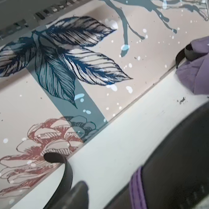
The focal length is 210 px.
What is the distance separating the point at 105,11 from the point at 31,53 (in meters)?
0.216

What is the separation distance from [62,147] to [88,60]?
0.246 m

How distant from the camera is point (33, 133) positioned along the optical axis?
2.108 ft

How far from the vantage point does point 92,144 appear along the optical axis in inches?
25.14

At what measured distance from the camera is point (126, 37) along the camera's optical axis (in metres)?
0.654

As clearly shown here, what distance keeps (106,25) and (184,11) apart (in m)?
0.313

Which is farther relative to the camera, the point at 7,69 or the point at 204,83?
the point at 7,69

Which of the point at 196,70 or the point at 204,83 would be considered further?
the point at 196,70

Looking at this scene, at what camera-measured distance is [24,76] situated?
1.940 feet

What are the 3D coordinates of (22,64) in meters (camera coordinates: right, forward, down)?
(-0.186, 0.580, -0.096)

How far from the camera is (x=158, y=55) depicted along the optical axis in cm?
71.7

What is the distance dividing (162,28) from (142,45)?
0.322 ft

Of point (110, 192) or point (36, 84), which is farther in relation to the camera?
point (36, 84)

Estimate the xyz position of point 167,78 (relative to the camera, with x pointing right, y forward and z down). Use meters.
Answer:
(0.213, 0.686, -0.083)

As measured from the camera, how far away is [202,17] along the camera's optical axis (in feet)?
2.405

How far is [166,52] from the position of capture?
725mm

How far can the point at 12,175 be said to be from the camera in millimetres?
655

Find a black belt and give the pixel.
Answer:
[196, 156]
